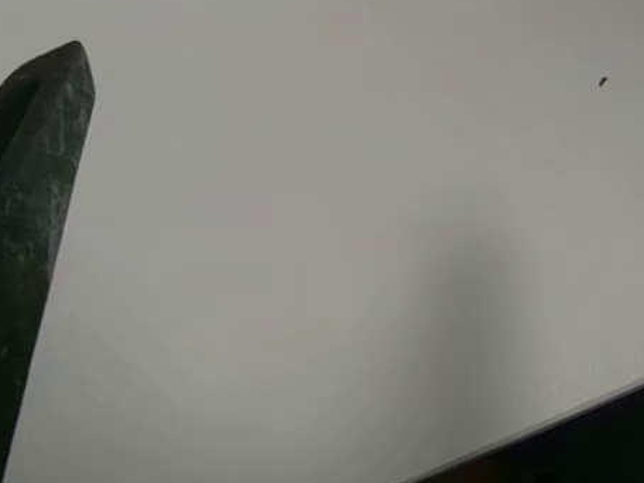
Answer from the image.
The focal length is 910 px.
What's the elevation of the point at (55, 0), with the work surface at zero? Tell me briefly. Relative to the work surface, the height of the point at (55, 0) is 0mm.
